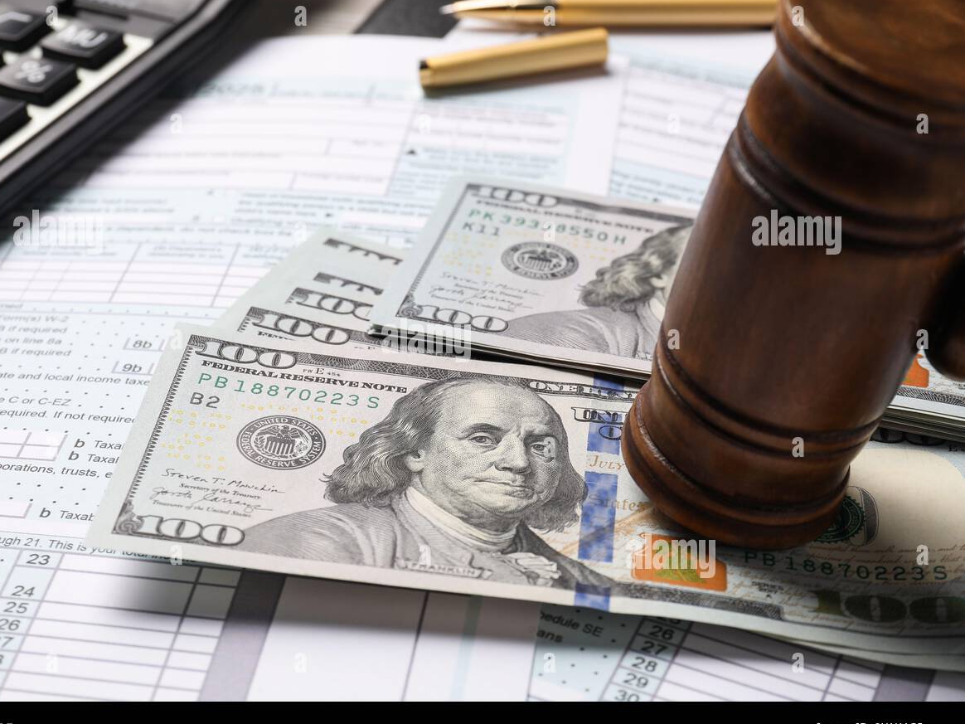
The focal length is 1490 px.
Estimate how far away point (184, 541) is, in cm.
26.5
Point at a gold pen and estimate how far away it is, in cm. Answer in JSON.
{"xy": [626, 7], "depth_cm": 41.4}
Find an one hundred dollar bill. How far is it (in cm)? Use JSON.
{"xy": [540, 276], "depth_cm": 32.9}
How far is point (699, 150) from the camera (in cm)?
37.6
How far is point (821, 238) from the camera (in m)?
0.232
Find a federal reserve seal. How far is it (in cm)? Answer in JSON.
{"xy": [281, 442], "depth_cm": 28.6}
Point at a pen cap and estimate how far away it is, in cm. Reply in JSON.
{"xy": [516, 58], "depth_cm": 39.5}
